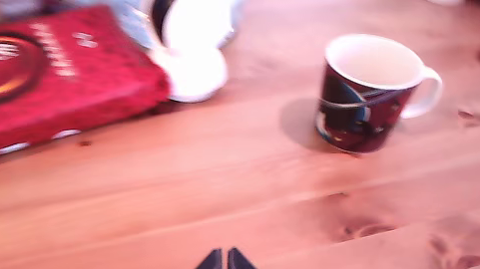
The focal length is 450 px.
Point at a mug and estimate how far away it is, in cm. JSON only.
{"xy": [366, 92], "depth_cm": 36.5}
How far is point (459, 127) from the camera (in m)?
0.452
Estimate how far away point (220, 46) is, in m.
0.529
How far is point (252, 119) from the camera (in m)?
0.445
